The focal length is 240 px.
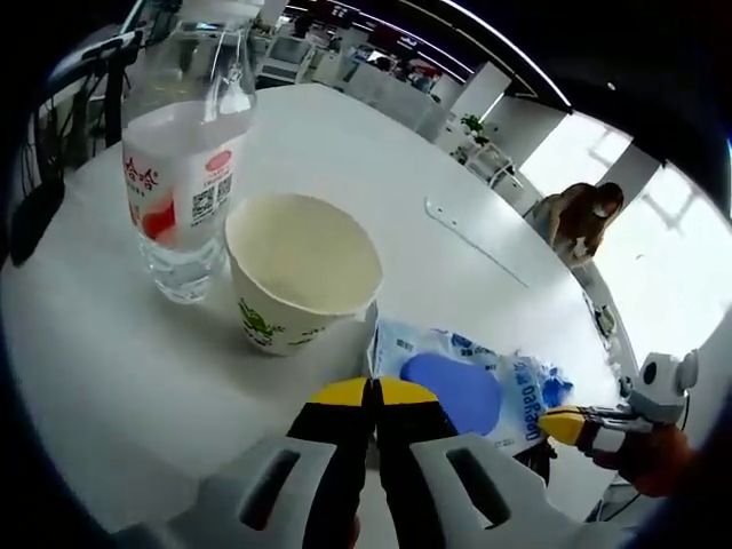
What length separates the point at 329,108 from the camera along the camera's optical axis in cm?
51.7

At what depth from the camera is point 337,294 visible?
13.1cm

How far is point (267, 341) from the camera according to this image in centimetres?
11.7

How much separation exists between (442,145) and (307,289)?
3207 millimetres

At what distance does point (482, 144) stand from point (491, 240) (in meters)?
2.995

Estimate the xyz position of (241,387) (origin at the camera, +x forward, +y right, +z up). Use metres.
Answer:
(0.116, -0.077, -0.067)

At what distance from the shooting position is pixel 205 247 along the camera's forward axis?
0.096m

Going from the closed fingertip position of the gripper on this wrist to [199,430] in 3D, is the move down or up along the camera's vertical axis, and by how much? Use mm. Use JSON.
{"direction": "down", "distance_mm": 36}

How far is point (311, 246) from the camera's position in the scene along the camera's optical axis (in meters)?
0.131

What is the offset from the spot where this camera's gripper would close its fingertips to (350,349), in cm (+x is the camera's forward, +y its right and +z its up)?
(4.6, -1.4, -0.5)

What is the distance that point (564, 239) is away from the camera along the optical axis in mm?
1238

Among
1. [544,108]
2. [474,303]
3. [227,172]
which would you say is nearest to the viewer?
[227,172]

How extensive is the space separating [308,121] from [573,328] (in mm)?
865

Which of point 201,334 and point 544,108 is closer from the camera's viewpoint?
point 201,334

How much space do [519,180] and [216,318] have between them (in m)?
4.109

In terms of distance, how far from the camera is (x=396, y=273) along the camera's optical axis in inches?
9.70

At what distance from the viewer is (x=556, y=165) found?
270.9cm

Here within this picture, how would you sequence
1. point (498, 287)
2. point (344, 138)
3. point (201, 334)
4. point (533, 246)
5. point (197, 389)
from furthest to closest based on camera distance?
1. point (533, 246)
2. point (344, 138)
3. point (498, 287)
4. point (201, 334)
5. point (197, 389)

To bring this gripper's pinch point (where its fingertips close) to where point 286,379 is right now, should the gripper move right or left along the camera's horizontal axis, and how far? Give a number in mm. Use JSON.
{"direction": "left", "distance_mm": 51}

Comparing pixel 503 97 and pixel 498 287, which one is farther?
pixel 503 97

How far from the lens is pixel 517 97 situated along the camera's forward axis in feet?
11.633

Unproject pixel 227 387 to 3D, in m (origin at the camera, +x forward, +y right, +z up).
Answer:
(0.110, -0.085, -0.066)

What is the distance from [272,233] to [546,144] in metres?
4.705

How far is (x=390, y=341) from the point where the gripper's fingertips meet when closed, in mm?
54

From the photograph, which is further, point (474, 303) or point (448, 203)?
point (448, 203)

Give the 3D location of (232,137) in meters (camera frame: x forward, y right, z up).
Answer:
(0.069, -0.053, 0.051)

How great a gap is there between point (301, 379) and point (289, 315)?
0.246ft
